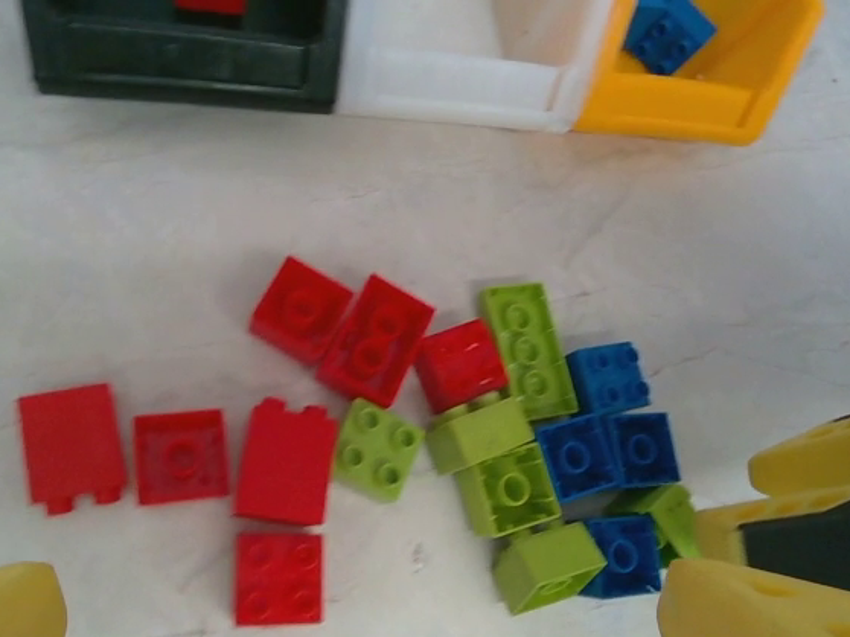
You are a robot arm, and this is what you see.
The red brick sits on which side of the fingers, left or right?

Left.

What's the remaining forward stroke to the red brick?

9.0cm.

